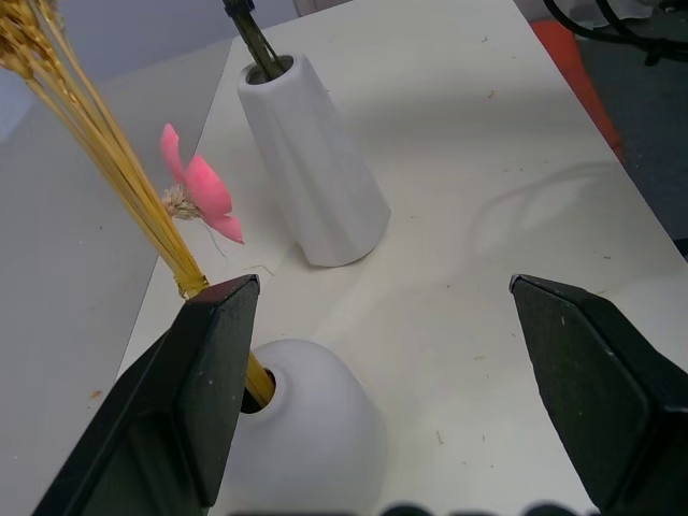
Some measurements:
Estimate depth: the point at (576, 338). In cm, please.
Close to 7.5 centimeters.
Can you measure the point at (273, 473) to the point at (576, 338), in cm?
Somewhere around 13.0 centimeters.
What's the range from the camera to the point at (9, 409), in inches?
The depth is 12.7 inches.
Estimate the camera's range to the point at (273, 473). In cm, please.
Depth: 16.2 centimeters.
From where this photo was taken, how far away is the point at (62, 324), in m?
0.364 meters or so.
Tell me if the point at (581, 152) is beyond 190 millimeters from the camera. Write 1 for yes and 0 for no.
1
